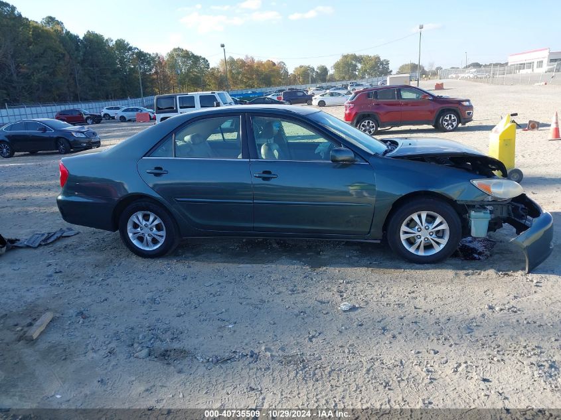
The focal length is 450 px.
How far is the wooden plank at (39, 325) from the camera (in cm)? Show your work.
Edge pixels: (52, 312), (27, 339)
Actual span ~ 30.8 cm
Span in pixels = sqrt((52 - 27)**2 + (339 - 312)**2) = 37 px
Distance = focal length * actual span / span in pixels = 450 * 30.8 / 37 = 374.6 cm
